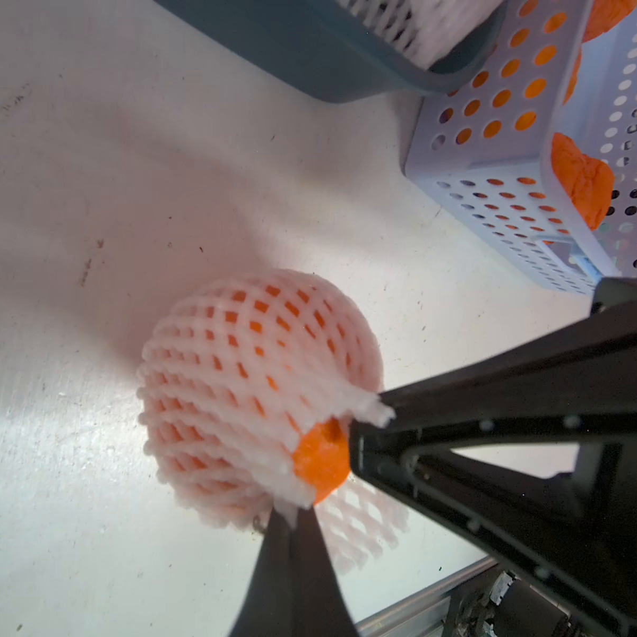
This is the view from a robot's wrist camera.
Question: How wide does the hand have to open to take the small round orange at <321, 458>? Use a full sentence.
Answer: Measured across, the small round orange at <321, 458> comes to 1.7 centimeters.

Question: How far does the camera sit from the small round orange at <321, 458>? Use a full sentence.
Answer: The small round orange at <321, 458> lies at roughly 9.6 centimeters from the camera.

